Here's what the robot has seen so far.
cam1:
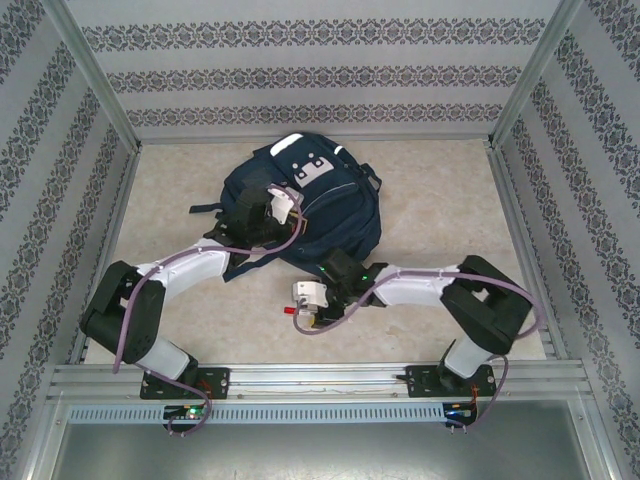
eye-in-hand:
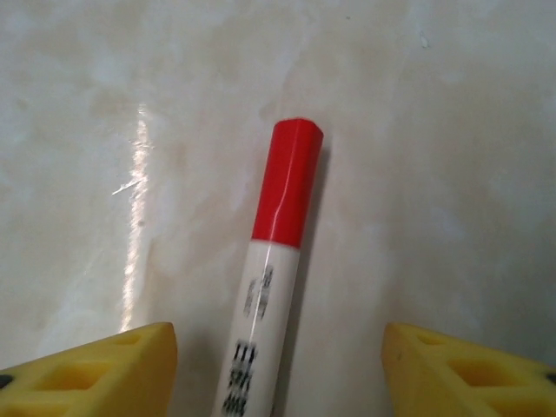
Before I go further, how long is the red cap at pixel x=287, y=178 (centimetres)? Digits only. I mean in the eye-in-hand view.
3.8
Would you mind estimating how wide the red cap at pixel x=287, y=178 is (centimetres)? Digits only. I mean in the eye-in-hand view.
1.5
